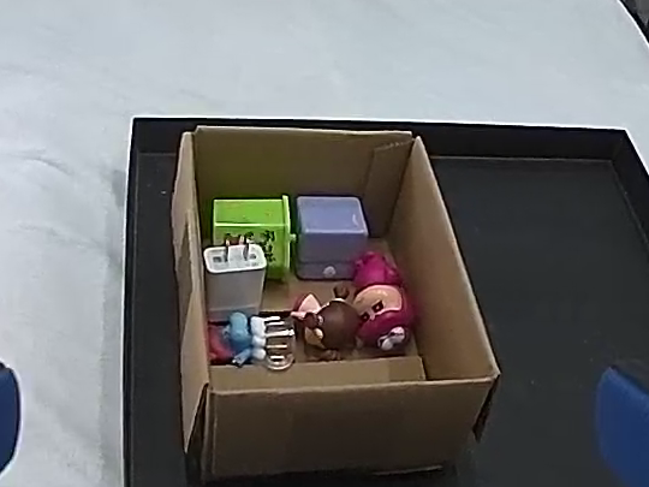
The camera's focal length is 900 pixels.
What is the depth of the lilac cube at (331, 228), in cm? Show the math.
True size ≈ 5.4 cm
Opposite edges: (331, 195), (331, 280)
Apparent size = 280 - 195 = 85 px
Distance from the camera = focal length * true size / apparent size = 900 * 5.4 / 85 = 57.2 cm
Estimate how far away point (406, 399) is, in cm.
42.0
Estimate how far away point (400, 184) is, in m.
0.583
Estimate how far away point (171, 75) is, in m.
0.745
